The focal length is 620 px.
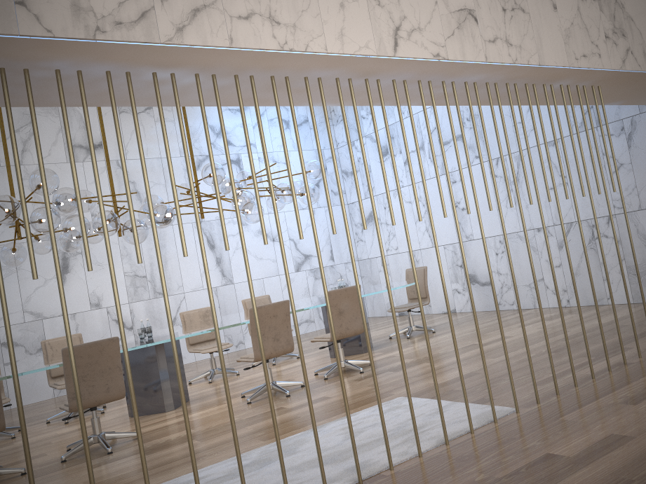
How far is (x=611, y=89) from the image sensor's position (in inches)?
241

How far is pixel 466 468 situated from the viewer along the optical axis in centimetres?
358

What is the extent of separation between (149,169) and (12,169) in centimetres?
220

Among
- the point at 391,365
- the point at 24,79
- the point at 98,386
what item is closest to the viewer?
the point at 24,79

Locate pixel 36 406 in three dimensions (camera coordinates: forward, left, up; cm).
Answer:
(932, 425, -244)

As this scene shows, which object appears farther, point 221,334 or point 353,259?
point 221,334

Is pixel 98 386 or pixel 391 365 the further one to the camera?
pixel 391 365

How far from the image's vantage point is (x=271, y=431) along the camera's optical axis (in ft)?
17.2

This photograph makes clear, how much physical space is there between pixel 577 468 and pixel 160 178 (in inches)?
370

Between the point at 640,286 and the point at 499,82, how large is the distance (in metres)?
2.28

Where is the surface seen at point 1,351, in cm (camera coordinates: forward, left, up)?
(958, 489, -168)

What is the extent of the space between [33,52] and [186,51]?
71cm

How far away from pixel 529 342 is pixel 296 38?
4.94m

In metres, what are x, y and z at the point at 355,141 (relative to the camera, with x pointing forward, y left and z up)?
(13.05, -0.69, 2.11)

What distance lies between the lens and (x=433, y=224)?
423 centimetres

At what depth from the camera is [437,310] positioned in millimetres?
11710

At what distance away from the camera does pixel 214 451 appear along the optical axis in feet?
16.3

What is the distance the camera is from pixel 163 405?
697 cm

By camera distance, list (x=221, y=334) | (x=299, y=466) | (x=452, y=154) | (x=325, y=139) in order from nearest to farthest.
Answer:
(x=299, y=466)
(x=452, y=154)
(x=221, y=334)
(x=325, y=139)

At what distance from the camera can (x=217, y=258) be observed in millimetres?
11712

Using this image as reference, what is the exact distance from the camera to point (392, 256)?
12566 millimetres

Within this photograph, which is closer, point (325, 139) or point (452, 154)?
point (452, 154)

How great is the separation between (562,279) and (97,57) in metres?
8.06
